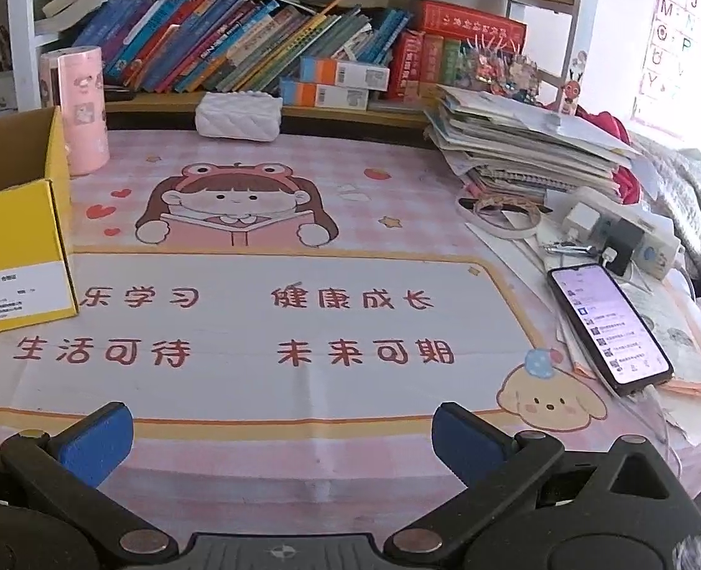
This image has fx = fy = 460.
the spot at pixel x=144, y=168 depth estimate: 21.4in
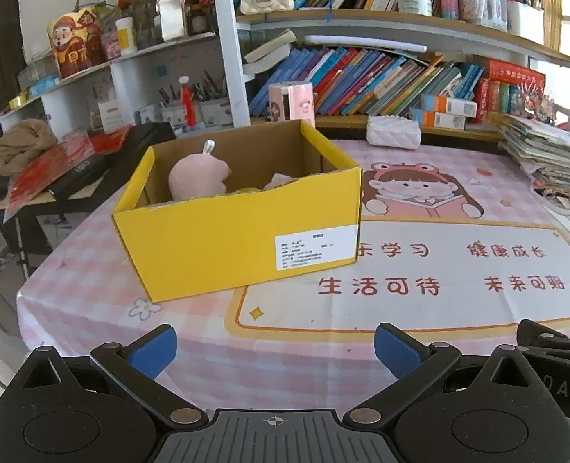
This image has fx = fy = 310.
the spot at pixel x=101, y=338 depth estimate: 12.4in
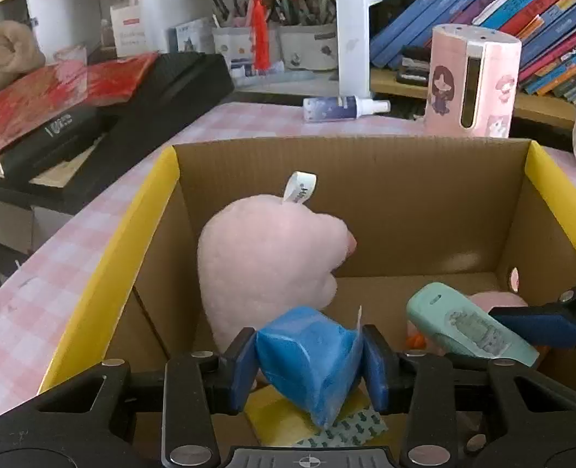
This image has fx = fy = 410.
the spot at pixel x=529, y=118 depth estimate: 18.7in
